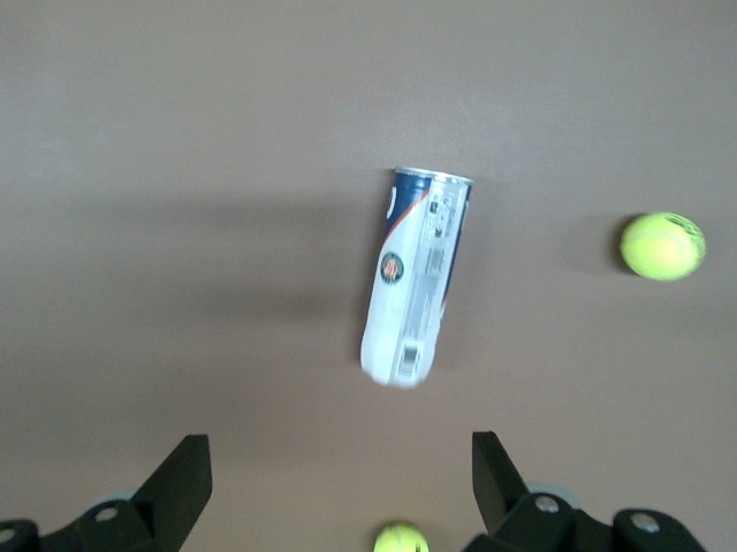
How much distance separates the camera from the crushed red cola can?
Crushed red cola can not found.
